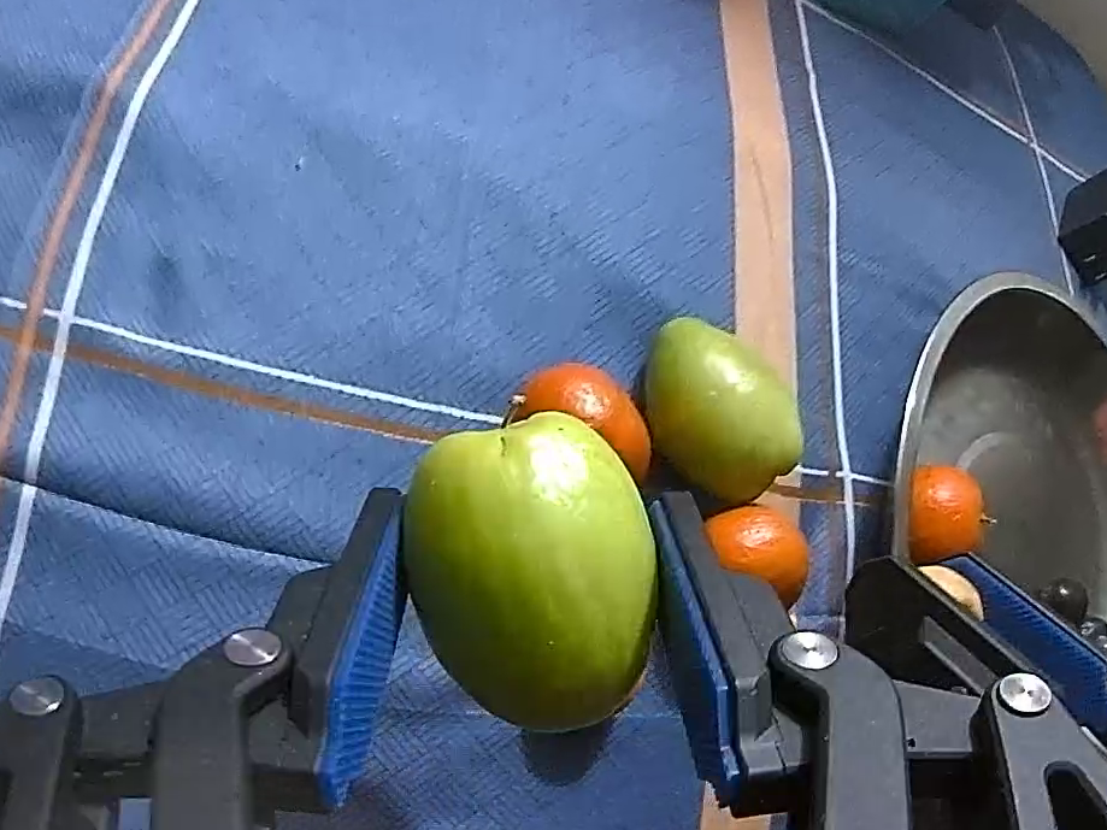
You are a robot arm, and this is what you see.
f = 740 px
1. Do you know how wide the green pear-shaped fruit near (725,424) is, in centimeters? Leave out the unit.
4.9
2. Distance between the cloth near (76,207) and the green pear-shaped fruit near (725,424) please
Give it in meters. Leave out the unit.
0.180
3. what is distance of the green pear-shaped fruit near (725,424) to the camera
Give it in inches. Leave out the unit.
7.2
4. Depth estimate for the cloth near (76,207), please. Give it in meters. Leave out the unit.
0.172
